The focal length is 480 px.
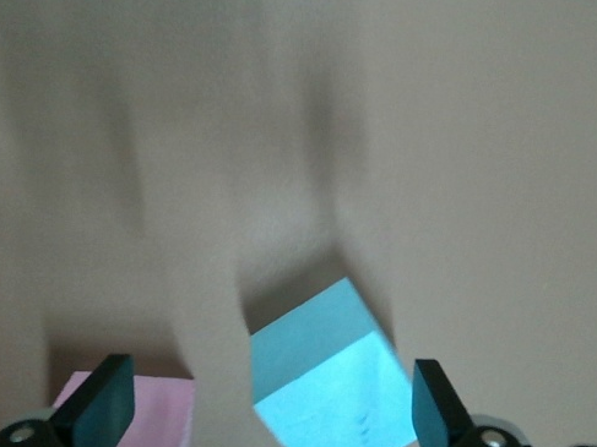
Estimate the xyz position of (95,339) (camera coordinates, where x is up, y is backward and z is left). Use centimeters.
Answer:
(-6.0, -24.8, 10.5)

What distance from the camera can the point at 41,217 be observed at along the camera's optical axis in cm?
22.9

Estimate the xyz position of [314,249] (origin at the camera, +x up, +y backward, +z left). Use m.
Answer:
(-0.013, -0.247, -0.008)

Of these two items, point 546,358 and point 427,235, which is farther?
point 546,358

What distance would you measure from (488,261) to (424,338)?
2.18 inches

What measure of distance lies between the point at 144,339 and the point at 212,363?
38 mm

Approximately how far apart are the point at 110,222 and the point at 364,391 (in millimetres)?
142

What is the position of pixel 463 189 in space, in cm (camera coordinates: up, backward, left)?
(1.8, -24.6, -8.6)

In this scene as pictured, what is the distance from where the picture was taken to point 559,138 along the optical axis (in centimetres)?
24.3

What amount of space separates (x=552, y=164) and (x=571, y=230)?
0.040 metres

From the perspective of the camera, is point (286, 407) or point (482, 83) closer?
point (286, 407)

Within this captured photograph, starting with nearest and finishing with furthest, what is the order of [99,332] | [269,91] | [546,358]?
[269,91]
[99,332]
[546,358]

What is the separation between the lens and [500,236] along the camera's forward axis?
0.837 ft

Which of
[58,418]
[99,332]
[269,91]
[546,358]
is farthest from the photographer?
[546,358]

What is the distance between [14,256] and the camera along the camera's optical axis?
232 mm

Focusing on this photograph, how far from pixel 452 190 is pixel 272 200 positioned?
9.4 centimetres

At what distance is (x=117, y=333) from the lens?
249 millimetres

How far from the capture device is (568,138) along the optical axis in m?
0.244

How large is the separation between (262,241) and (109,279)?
0.260 feet

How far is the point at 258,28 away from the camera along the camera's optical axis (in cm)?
21.5

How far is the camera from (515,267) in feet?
0.856

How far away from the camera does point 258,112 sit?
225 millimetres

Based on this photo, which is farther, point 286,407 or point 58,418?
point 286,407
